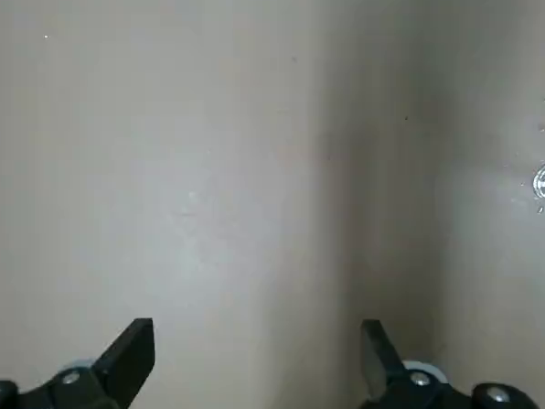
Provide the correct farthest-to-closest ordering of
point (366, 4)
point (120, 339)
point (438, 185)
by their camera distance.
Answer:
point (438, 185) → point (366, 4) → point (120, 339)

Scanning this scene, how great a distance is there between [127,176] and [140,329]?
1.536 ft

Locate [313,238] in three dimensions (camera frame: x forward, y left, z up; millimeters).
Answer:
(571, -66, -55)

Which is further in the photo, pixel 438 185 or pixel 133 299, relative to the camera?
pixel 133 299

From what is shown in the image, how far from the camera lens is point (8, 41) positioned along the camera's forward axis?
0.52 metres

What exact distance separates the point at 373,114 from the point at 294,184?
0.16m

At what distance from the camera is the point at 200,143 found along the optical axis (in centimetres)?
54.5

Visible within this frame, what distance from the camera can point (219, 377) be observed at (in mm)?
623

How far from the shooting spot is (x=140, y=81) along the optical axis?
52.9cm

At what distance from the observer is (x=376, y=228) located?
56.7cm

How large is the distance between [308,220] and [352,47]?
0.27m

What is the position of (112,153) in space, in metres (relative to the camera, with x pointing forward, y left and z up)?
(0.550, 0.246, 0.079)

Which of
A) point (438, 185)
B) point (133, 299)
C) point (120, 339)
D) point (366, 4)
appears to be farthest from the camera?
point (133, 299)

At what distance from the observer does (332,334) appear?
0.60 meters

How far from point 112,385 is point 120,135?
1.634 ft

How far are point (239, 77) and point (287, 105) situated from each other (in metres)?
0.08

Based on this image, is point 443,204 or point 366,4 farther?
point 443,204

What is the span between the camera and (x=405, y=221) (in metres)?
0.56

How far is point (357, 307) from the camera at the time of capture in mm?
594

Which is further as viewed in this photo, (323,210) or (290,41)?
(323,210)

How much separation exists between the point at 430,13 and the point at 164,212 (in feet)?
1.62

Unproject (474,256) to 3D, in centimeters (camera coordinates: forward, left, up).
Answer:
(57.4, -33.2, -8.6)

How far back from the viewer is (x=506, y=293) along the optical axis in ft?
1.92
